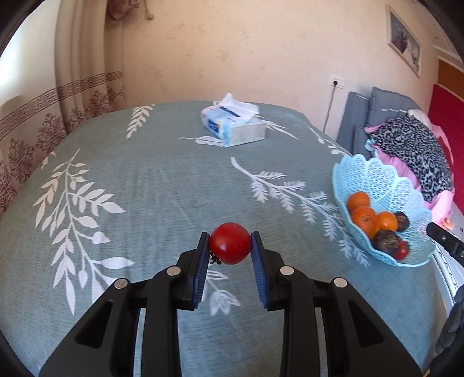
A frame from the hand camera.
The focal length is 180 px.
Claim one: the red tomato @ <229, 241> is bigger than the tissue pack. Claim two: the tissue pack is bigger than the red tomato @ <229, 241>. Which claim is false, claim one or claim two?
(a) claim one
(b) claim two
a

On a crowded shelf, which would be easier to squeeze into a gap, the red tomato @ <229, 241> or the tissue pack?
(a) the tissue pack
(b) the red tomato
b

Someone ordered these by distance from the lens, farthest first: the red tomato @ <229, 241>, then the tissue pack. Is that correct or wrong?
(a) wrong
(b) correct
a

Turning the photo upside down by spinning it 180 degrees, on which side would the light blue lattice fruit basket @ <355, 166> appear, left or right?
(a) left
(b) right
a

